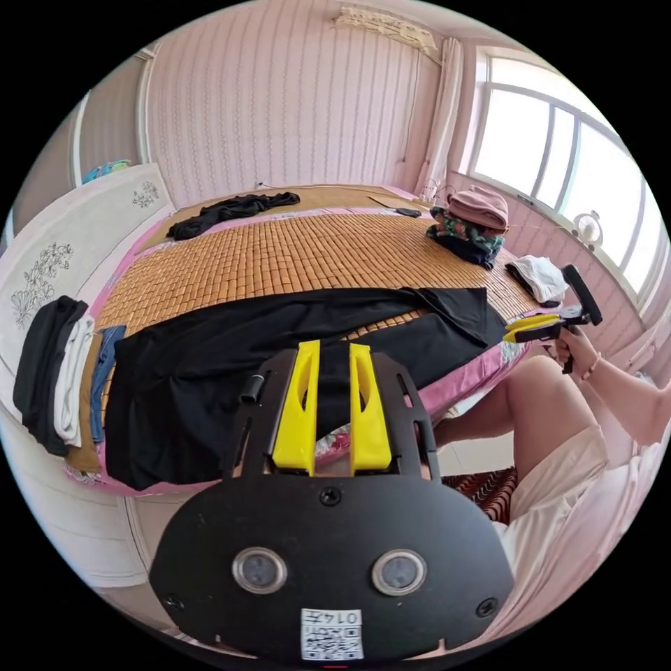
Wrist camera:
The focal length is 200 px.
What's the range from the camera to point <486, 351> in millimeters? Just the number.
448
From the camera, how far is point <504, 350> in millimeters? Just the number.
475
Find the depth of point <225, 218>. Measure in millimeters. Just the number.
940
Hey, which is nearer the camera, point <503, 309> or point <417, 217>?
point <503, 309>
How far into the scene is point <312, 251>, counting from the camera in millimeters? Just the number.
680
